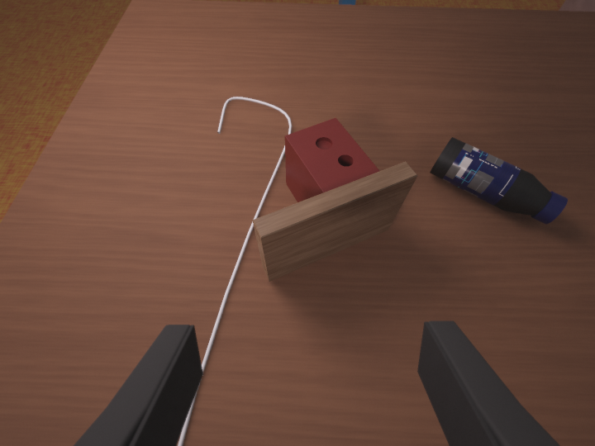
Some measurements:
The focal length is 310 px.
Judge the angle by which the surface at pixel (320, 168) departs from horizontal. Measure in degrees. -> 0
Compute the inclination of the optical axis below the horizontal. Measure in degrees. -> 60
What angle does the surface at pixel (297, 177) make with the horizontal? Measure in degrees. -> 90
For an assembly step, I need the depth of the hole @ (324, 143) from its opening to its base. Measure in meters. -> 0.004
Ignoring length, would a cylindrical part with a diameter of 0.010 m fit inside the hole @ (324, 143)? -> Yes.
